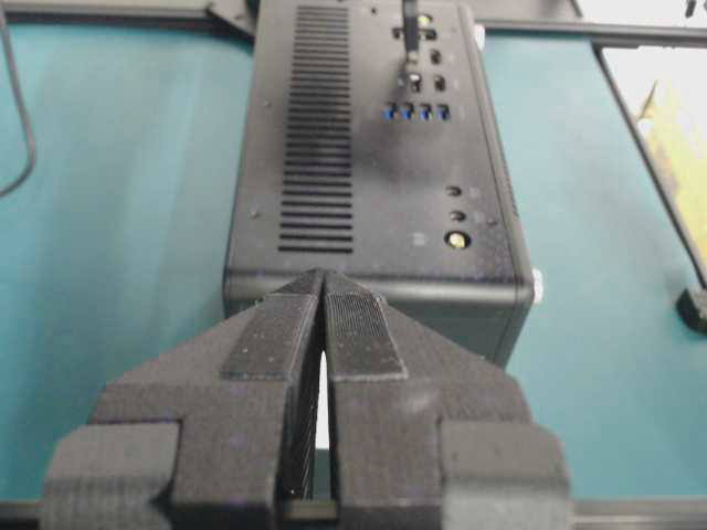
How much larger is the depth of pixel (238, 40) than that of pixel (136, 485)? Answer: around 612 millimetres
Pixel (319, 110) is how far from the camera? Answer: around 322 millimetres
Where along the depth axis is pixel (70, 378), counting from the camera? Answer: around 434 millimetres
How far into the scene is pixel (595, 473), counting from the camera? Answer: around 419 millimetres
Please report the distance between the lens and pixel (94, 501). Answer: around 72 millimetres
From where this photo was taken, how far away is pixel (275, 131)? Answer: around 310 millimetres
How far is pixel (319, 110) from pixel (238, 40)? Answer: around 401 millimetres
What's the straight distance from pixel (70, 378) over to pixel (275, 131)? Answer: around 227 millimetres
